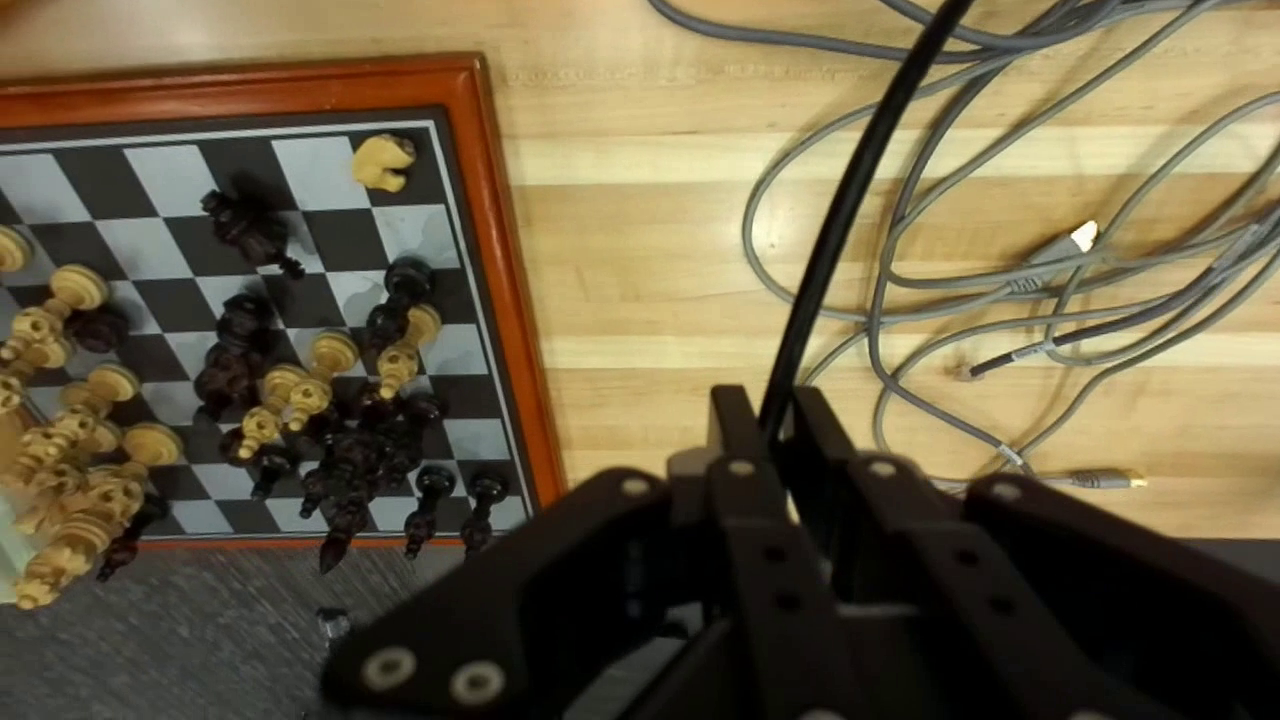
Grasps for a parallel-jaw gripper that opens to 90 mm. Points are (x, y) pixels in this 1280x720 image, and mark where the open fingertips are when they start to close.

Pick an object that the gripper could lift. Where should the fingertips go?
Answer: [[450, 505], [516, 507]]

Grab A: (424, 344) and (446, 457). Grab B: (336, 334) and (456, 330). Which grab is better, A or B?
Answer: B

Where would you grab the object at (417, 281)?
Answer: [[380, 262], [413, 395]]

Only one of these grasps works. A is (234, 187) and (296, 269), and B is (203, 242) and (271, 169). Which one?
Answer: B

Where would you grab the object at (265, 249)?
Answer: [[210, 223], [307, 226]]

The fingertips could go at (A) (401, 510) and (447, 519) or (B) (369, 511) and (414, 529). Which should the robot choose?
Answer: A

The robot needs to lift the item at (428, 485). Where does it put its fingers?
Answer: [[392, 486], [454, 541]]

